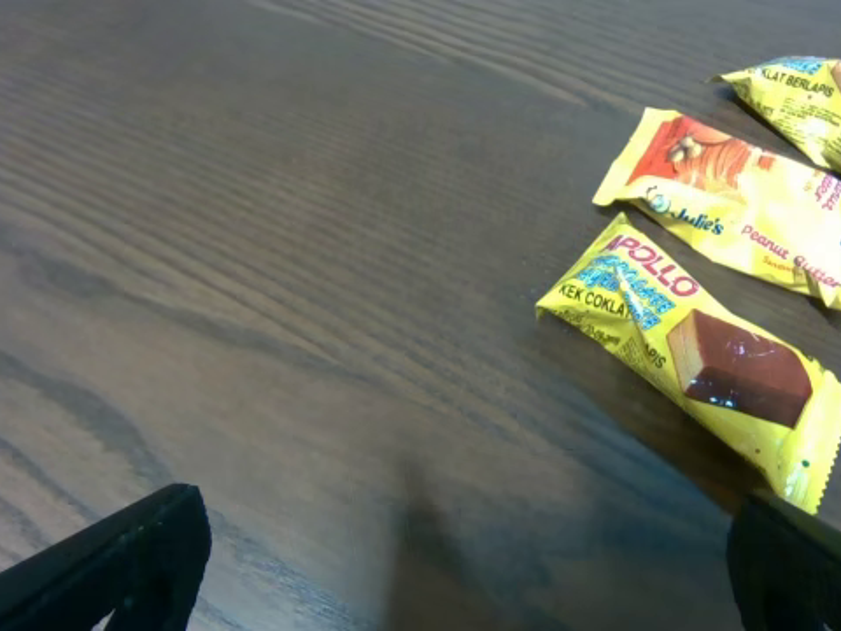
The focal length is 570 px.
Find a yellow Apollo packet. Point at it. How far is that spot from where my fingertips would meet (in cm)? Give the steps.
Where the fingertips would meet: pixel (458, 517), depth ≈ 9.5 cm
Yellow Apollo packet: pixel (747, 384), depth ≈ 18.3 cm
Ahead = object depth - fingertip depth = 18.3 - 9.5 = 8.8 cm
Right of the fingertips ≈ 9.2 cm
Down from the fingertips ≈ -1.2 cm
Distance = √(ahead² + right² + down²) = √(8.8² + 9.2² + (-1.2)²) = 12.8 cm
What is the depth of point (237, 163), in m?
0.261
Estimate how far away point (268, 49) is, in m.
0.305
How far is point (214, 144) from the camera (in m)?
0.267
